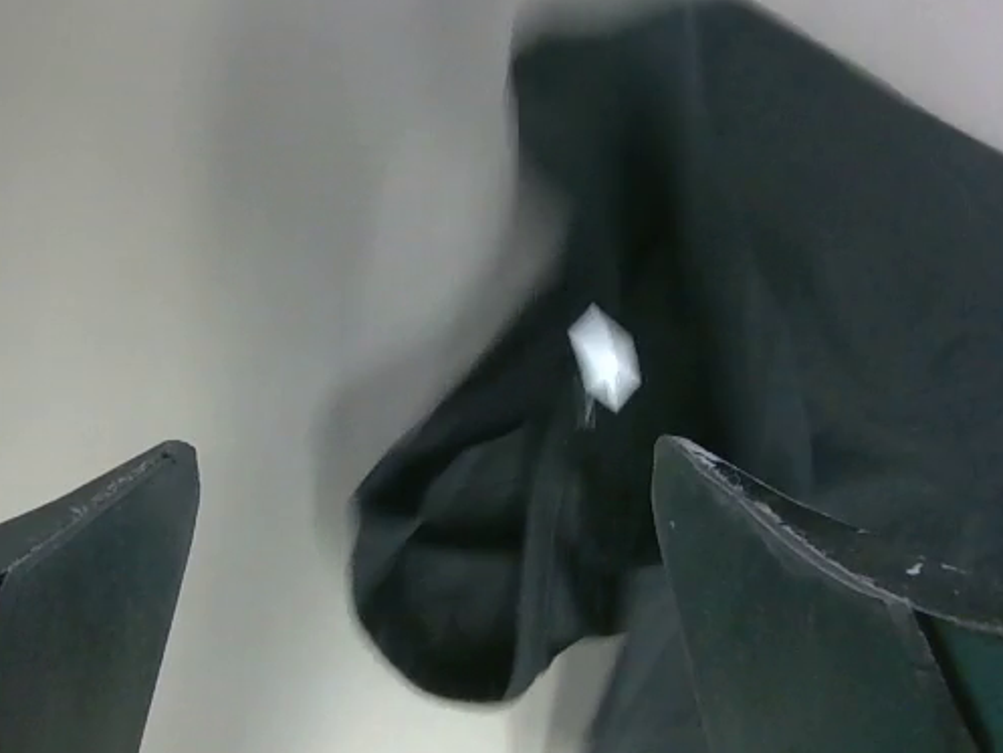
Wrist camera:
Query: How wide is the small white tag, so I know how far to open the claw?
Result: Approx. 1.2 inches.
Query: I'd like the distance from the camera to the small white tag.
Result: Approx. 10.8 inches.
